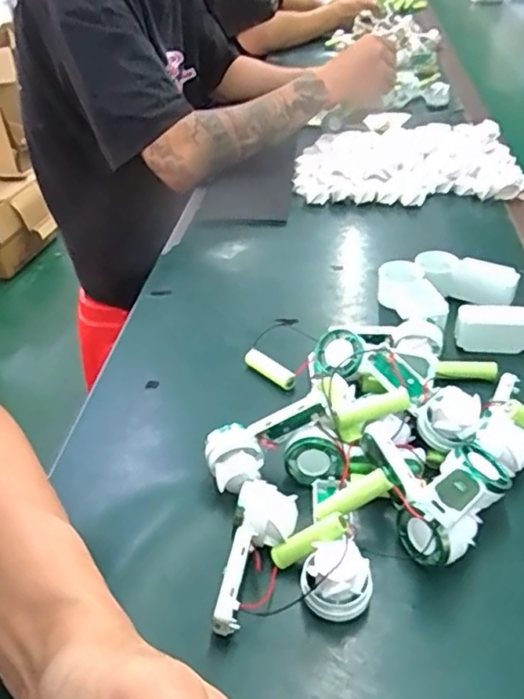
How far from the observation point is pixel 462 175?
2.830 feet

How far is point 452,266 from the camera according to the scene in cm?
63.6

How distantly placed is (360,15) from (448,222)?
1.26m

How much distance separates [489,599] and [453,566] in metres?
0.03

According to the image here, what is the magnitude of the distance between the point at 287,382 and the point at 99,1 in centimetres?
64.1

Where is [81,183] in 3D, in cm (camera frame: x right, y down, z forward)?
(-32.1, -29.4, 110.2)

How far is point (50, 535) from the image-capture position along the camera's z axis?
28.0 cm

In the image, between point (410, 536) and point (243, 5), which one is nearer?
point (410, 536)

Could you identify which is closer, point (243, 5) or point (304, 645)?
point (304, 645)

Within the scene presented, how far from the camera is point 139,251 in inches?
44.25

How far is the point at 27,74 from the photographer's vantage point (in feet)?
3.18

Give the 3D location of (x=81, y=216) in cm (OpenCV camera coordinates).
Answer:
(-33.1, -24.3, 113.8)

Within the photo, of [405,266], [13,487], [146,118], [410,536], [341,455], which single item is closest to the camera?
[13,487]

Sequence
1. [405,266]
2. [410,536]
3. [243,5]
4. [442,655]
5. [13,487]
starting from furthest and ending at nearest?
[243,5] > [405,266] > [410,536] > [442,655] > [13,487]

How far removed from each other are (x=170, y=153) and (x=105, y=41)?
167 millimetres

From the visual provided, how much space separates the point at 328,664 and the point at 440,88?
1165 millimetres

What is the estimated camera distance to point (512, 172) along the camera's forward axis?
904 millimetres

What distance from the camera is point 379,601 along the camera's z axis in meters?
0.36

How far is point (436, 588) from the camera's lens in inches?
14.65

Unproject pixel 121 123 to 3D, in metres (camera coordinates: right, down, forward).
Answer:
(-0.203, -0.324, 0.895)

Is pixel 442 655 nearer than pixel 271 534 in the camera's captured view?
Yes

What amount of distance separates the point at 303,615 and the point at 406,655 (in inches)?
2.37

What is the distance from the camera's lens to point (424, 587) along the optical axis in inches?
14.64
